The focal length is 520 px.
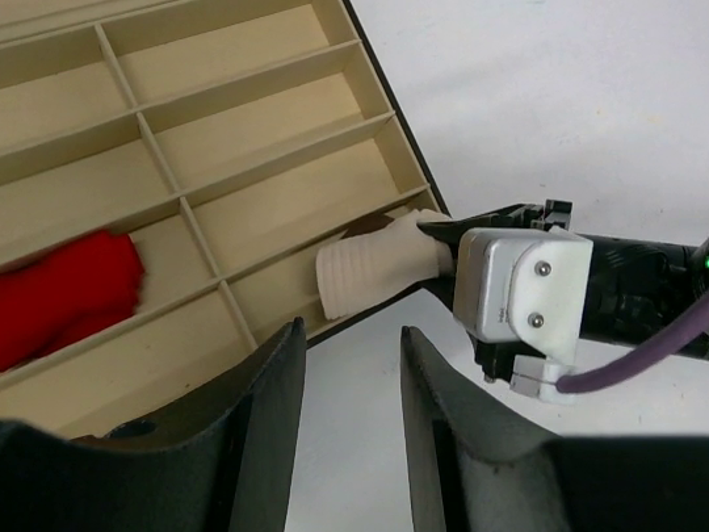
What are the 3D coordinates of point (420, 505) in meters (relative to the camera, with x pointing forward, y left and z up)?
(0.089, -0.012, -0.042)

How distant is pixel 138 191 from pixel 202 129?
6.4 cm

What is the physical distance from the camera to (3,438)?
0.113 feet

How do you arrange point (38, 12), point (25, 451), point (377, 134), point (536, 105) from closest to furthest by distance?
point (25, 451) < point (38, 12) < point (377, 134) < point (536, 105)

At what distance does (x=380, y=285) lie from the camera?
0.329 m

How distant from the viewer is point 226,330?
363 millimetres

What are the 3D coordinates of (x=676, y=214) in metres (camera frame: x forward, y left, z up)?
(0.518, -0.334, 0.053)

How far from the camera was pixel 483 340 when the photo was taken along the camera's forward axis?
19.2cm

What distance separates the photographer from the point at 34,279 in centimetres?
29.7

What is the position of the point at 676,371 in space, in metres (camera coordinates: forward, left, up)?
(0.494, -0.320, -0.104)

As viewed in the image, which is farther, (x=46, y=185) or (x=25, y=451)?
(x=46, y=185)

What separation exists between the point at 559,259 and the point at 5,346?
293 millimetres

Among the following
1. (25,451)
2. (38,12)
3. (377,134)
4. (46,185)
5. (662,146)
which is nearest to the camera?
(25,451)

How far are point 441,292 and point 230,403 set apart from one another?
246 millimetres

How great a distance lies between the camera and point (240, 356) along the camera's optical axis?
0.363m

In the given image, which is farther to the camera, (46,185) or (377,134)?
(377,134)

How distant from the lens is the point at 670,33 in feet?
1.786

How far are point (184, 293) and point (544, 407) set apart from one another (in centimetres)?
31.6

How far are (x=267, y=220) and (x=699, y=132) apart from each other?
480mm

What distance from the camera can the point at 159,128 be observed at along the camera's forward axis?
0.358 m

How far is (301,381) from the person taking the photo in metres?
0.145

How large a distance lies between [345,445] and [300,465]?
3.7 centimetres

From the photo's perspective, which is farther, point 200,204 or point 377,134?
point 377,134
